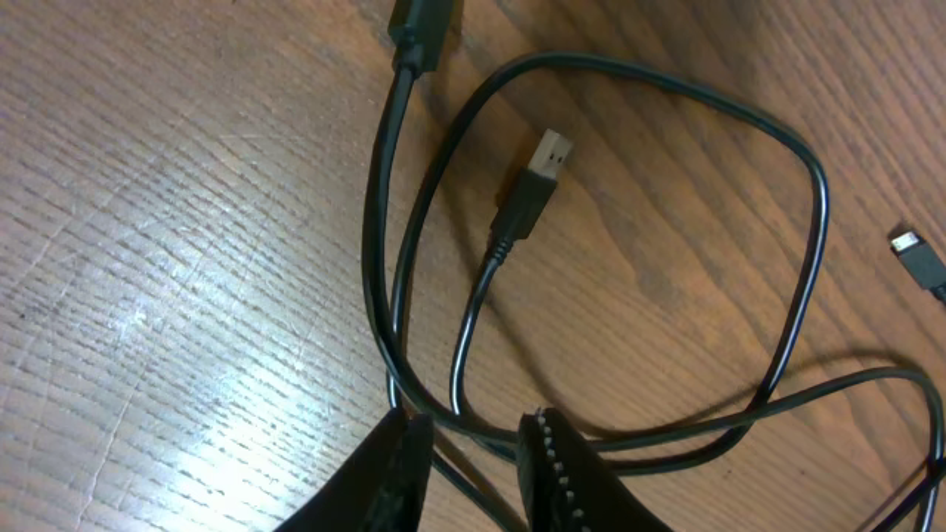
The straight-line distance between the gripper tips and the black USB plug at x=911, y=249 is 197 mm.
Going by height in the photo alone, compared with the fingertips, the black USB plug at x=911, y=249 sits higher.
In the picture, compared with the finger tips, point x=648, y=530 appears lower.
